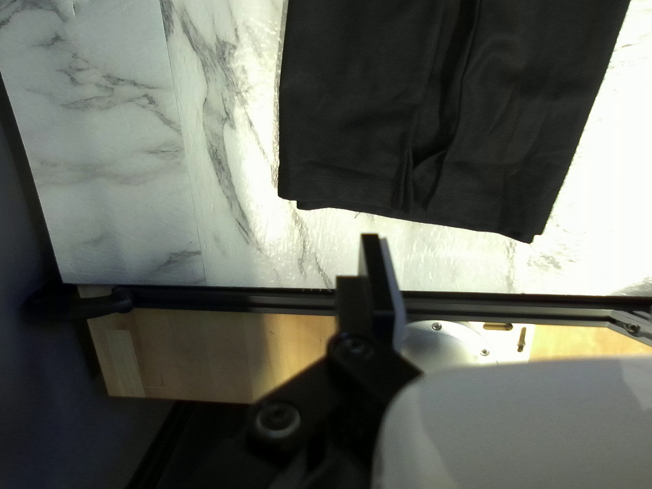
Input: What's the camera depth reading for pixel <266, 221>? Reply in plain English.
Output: 464 millimetres, roughly.
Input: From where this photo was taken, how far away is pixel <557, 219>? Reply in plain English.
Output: 432 millimetres, roughly.
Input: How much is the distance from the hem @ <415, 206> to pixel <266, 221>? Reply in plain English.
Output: Around 137 millimetres.
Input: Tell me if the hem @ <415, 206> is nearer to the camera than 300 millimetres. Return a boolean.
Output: false
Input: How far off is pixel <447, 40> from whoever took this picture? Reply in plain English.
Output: Its depth is about 376 millimetres.
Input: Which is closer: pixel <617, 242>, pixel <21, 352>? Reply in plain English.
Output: Pixel <617, 242>, it seems.
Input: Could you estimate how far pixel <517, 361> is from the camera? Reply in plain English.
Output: It's 490 millimetres away.
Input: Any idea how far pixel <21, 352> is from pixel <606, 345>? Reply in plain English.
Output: 579 millimetres
